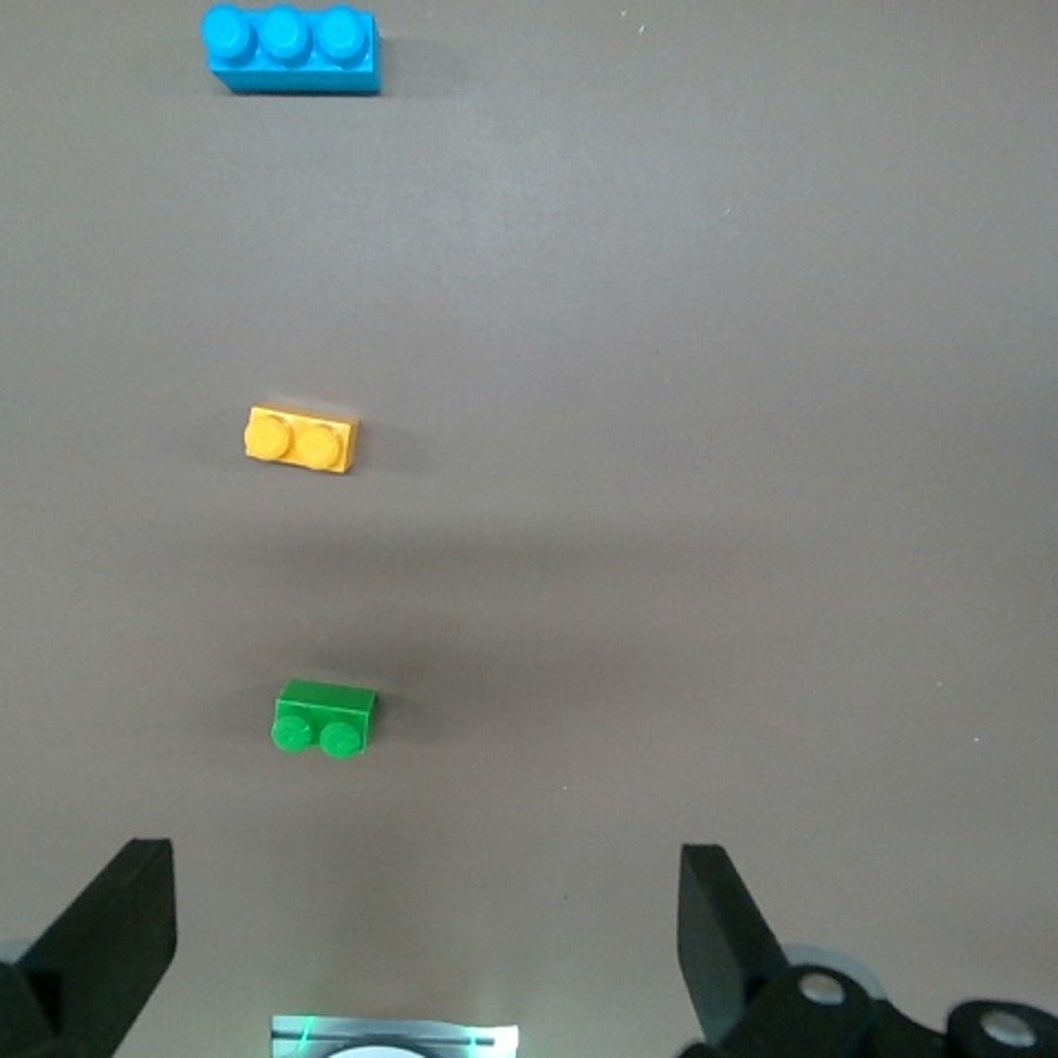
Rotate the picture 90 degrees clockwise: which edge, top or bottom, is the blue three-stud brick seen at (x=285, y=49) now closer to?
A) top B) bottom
A)
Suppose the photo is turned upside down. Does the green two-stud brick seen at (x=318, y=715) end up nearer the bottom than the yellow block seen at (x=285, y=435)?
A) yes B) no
B)
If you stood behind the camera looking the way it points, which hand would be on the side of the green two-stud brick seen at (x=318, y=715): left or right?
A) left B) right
A)
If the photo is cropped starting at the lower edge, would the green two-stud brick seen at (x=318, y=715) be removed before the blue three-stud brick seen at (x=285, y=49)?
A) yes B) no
A)
